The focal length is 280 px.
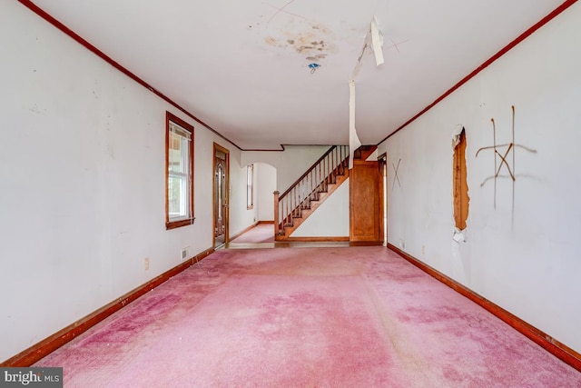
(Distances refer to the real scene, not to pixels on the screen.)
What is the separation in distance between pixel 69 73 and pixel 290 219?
5.67 metres

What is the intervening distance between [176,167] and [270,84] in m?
2.07

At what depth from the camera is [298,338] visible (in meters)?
2.24

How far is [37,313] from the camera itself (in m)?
1.93

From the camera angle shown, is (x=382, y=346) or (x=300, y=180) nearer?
(x=382, y=346)

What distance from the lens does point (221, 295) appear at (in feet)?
10.5

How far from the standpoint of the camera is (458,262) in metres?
3.29

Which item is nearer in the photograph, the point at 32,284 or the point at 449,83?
the point at 32,284

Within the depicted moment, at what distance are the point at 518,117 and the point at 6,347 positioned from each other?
13.3 feet

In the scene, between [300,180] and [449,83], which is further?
[300,180]

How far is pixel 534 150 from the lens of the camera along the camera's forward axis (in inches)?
86.6

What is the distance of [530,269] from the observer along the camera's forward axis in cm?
223

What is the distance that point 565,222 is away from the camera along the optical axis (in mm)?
1939

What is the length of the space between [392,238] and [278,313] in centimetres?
398

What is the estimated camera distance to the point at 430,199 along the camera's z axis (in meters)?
4.08

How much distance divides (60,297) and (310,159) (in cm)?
639

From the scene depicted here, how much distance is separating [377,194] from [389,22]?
5137 mm

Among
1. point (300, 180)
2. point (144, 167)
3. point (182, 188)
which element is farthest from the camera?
point (300, 180)

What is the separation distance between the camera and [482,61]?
105 inches

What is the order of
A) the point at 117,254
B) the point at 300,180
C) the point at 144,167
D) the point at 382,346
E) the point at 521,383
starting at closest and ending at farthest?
the point at 521,383 < the point at 382,346 < the point at 117,254 < the point at 144,167 < the point at 300,180

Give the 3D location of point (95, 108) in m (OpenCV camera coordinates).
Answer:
(-1.74, -0.76, 2.50)

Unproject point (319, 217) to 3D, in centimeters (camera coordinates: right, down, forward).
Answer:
(72, 60, 706)

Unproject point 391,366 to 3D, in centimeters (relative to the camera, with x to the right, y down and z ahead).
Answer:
(68, 115, 187)
